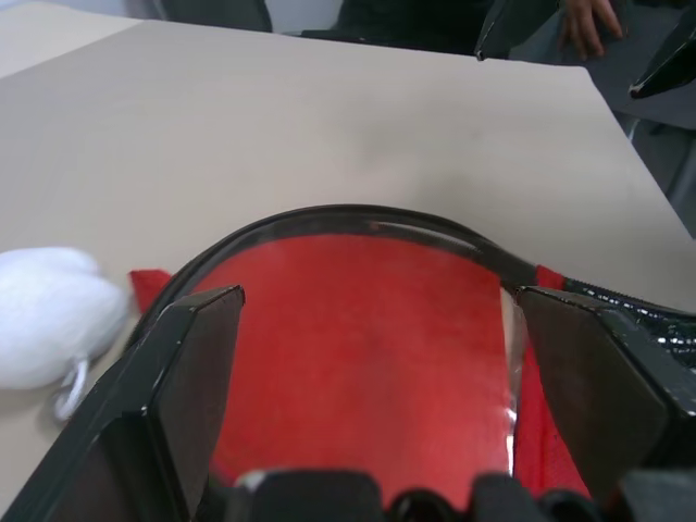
1. Could you estimate how far the point at [177, 328] is from the camera?
A. 12.6 cm
B. 7.1 cm
C. 3.9 cm
D. 22.6 cm
B. 7.1 cm
2. Along the viewing direction, how far away is the point at [423, 281]?
A. 5.2 cm
B. 2.5 cm
C. 10.7 cm
D. 22.1 cm
D. 22.1 cm
3. how much farther is the point at [471, 170] compared to the point at [59, 298]
A. 7.6 cm
B. 15.5 cm
B. 15.5 cm
4. Find the distance between the point at [66, 332] and the camera.
A. 16.7 cm
B. 4.2 cm
C. 8.3 cm
A. 16.7 cm
5. Estimate how far the point at [59, 298] lies from the point at [40, 339] in the physical scene.
1.7 cm.
6. I wonder if the point at [40, 339] is further away from the camera than the point at [357, 187].
A. No
B. Yes
A. No
